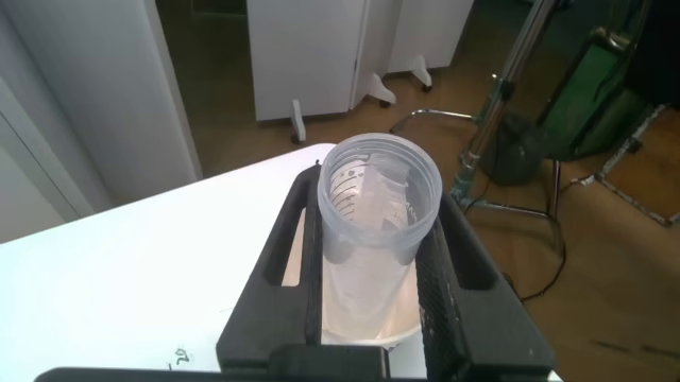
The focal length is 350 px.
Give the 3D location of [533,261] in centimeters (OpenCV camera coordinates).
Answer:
(65.0, 22.2, 113.3)

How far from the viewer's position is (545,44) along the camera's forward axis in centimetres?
234.2

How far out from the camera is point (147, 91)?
2.538 ft

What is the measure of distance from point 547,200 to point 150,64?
4.499 ft

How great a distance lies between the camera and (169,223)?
9.89 inches

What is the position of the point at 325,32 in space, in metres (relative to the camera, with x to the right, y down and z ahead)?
(-0.040, -0.562, 1.189)

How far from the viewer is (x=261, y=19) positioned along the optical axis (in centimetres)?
109.0

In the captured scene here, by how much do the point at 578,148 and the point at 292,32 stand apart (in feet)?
4.03

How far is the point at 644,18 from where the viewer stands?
3.059 ft

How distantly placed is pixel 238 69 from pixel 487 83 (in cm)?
128.7

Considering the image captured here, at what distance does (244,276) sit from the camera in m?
0.23

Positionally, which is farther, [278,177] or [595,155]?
[595,155]

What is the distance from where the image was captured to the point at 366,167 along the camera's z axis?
0.12 m

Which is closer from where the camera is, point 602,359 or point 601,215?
point 602,359

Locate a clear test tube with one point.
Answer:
(378,212)

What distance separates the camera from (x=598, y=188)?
55.38 inches

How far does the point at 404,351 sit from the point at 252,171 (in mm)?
183

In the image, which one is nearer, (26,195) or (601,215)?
(26,195)
